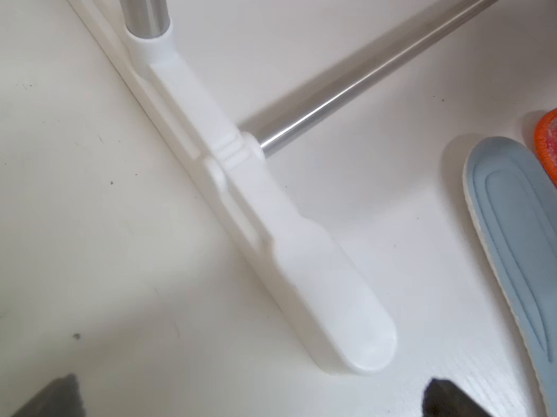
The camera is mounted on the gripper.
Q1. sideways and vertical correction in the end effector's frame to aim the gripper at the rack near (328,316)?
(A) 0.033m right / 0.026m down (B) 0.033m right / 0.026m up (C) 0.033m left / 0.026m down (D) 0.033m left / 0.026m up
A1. A

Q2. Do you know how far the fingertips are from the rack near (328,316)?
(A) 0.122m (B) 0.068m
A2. B

